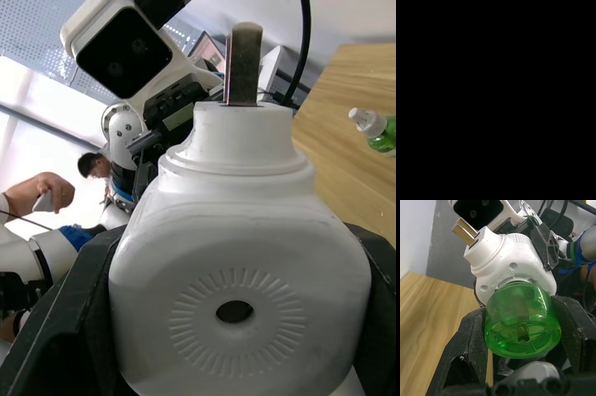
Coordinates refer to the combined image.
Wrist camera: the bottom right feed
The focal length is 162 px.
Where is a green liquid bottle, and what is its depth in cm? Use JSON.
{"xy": [522, 322], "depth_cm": 8.1}
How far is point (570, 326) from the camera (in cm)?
7.3
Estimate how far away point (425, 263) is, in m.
0.602
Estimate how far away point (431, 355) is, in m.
0.297
